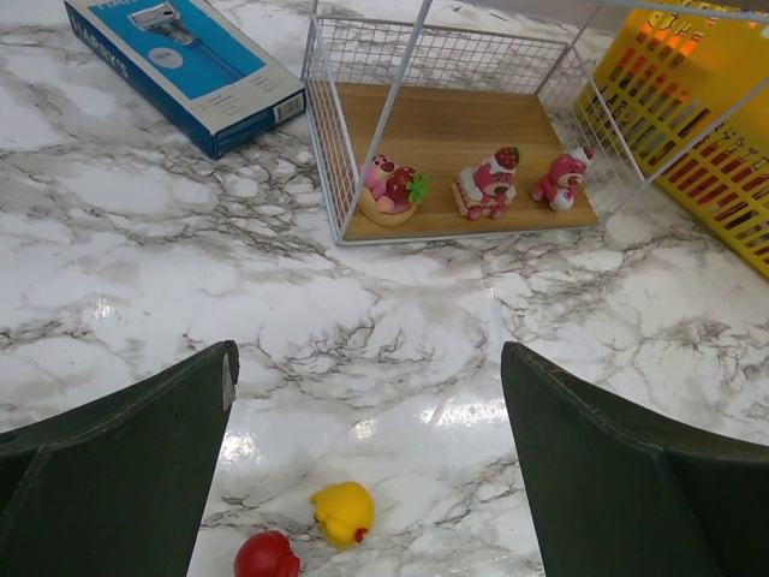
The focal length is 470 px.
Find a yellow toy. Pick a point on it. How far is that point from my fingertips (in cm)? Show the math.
Where the fingertips would meet: pixel (367, 353), depth ≈ 14.9 cm
Yellow toy: pixel (345, 504), depth ≈ 28.2 cm
Ahead = object depth - fingertip depth = 28.2 - 14.9 = 13.3 cm
Right of the fingertips ≈ -1.9 cm
Down from the fingertips ≈ 10.8 cm
Total distance = √(ahead² + right² + down²) = √(13.3² + (-1.9)² + 10.8²) = 17.2 cm
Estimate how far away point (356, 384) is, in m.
0.37
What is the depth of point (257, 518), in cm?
31.1
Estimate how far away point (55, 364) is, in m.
0.32
